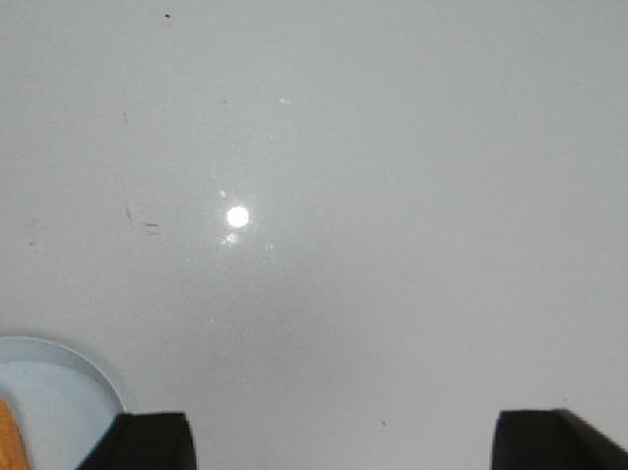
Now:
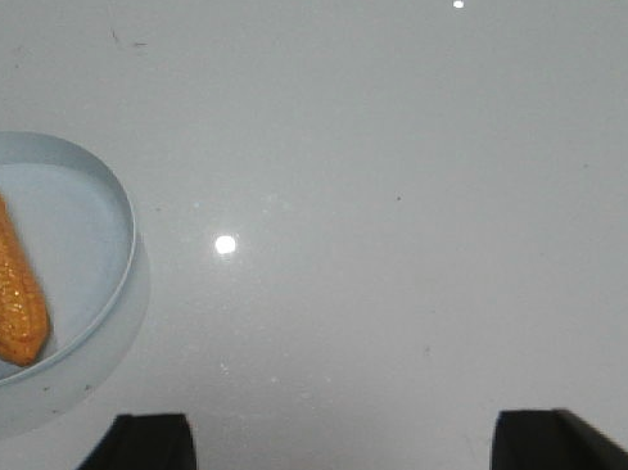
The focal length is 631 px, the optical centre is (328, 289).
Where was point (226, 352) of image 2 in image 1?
out of view
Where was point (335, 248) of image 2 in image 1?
out of view
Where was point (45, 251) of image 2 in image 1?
[50, 465]
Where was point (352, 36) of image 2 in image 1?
[359, 230]
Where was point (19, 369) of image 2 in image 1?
out of view
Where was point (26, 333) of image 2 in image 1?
out of view
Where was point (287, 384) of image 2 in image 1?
out of view
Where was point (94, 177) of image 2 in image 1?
[100, 385]
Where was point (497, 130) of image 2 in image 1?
[489, 353]
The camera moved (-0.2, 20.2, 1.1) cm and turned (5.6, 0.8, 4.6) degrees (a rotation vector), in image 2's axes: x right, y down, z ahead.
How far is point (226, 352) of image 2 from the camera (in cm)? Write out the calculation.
Match in image 1: out of view, so can't triangulate
Depth ≈ 37.8 cm
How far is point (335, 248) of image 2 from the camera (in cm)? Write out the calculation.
Match in image 1: out of view, so can't triangulate
Depth ≈ 41.3 cm
